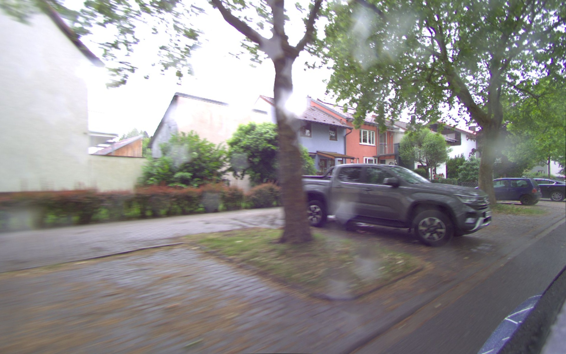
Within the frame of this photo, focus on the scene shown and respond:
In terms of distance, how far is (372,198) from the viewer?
7.36 m

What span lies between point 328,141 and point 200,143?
13527mm

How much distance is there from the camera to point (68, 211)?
8.35m

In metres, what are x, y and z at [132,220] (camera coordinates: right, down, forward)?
(-4.60, 1.40, 9.15)

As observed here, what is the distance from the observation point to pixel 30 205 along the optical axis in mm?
7909

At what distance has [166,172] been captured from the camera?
14811 millimetres

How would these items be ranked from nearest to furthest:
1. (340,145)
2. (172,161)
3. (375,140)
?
(172,161) < (340,145) < (375,140)

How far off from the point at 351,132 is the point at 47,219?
24226 mm

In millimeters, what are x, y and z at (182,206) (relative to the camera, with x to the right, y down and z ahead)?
(-3559, 1169, 10801)

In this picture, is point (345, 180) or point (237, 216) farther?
point (237, 216)

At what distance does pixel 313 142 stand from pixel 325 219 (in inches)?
656

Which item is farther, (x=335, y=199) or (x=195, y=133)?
(x=195, y=133)

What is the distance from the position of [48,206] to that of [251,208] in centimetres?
672

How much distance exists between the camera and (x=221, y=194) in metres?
11.4

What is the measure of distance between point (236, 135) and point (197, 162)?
2.51 metres

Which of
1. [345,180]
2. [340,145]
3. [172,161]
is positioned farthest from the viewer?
[340,145]

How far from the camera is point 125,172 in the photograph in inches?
604

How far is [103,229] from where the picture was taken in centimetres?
759

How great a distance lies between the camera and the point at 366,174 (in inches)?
303

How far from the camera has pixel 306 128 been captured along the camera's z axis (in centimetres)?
2439

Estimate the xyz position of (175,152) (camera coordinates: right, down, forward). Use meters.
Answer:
(-5.47, -1.05, 15.48)

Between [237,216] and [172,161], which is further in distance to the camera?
[172,161]

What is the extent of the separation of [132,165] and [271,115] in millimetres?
12511
